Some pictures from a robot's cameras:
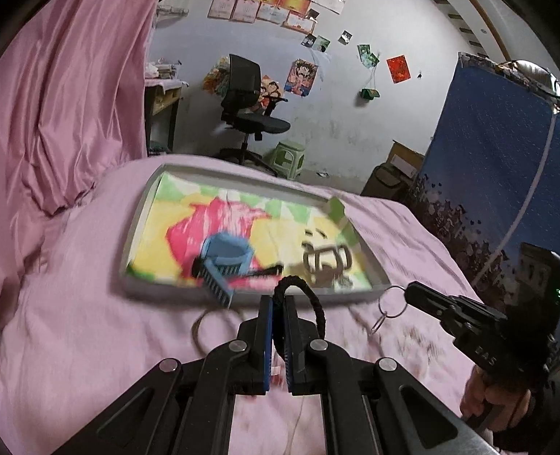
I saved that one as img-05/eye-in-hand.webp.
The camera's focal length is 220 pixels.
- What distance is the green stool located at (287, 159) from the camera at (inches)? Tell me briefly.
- Maybe 77.3 in.
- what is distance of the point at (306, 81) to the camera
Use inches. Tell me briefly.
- The camera is 69.5 in from the point at (306, 81).
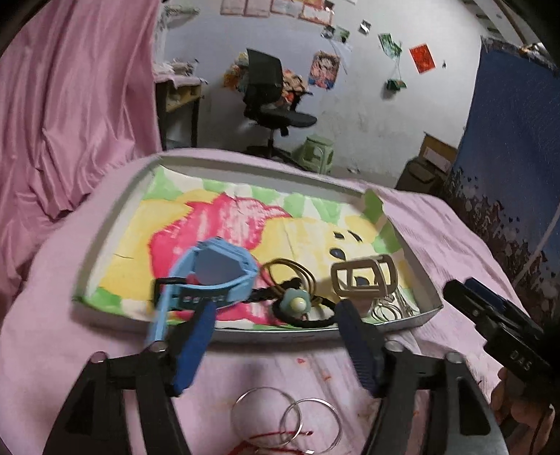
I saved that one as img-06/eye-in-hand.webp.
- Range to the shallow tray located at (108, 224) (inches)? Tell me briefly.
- Roughly 6.3 in.
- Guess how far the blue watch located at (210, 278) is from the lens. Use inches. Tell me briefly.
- I'd say 6.3 in.
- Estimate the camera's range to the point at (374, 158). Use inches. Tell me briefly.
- The camera is 87.4 in from the point at (374, 158).
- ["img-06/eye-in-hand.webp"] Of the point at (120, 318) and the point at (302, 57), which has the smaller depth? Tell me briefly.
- The nearer one is the point at (120, 318).
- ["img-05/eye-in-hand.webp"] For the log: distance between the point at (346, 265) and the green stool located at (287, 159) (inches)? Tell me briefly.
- The distance is about 71.8 in.
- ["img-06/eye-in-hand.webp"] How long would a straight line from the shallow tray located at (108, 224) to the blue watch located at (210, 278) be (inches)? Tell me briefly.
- Looks like 4.4 in.
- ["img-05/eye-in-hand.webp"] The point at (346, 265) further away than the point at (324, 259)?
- No.
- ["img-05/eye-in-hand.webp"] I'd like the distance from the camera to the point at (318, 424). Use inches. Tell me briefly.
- Estimated at 5.0 in.
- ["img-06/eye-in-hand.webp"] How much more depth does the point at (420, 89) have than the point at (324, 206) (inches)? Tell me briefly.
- Approximately 55.3 in.
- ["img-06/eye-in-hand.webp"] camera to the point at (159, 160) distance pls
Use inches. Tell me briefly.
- Maybe 10.7 in.
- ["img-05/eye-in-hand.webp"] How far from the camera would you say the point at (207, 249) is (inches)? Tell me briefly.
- Around 8.8 in.
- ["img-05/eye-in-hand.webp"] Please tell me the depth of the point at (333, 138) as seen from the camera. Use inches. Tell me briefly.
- It's roughly 87.1 in from the lens.
